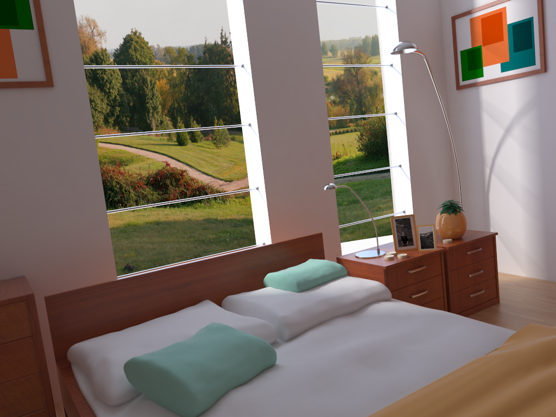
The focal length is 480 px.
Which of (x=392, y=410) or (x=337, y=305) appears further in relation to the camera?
(x=337, y=305)

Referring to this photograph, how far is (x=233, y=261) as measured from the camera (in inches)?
94.9

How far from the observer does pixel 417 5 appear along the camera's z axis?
3.39 m

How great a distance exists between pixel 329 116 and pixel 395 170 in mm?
1810

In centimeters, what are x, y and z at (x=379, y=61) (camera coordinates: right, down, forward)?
(109, -159, 521)

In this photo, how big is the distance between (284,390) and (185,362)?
1.02 feet

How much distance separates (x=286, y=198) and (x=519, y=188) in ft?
5.28

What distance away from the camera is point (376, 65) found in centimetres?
332

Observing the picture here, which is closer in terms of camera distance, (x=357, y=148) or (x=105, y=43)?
(x=105, y=43)

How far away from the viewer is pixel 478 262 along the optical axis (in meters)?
2.74

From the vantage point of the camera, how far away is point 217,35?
15.6 feet

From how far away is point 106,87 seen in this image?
430 centimetres

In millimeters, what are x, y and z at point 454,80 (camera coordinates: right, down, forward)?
(1291, -938, 3516)

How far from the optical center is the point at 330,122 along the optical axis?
5166mm

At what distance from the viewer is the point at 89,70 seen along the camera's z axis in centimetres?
421

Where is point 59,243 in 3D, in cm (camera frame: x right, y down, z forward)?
(-100, 16, 221)

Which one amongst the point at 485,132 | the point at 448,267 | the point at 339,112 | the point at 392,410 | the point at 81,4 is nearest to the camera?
the point at 392,410

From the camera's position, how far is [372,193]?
5.33m

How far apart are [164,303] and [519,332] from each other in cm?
147

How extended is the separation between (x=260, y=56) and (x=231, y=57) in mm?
2202

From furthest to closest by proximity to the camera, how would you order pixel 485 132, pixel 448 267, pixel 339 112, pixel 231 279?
1. pixel 339 112
2. pixel 485 132
3. pixel 448 267
4. pixel 231 279

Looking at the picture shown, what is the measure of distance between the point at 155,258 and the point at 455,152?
284 centimetres

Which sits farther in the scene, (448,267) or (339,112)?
(339,112)
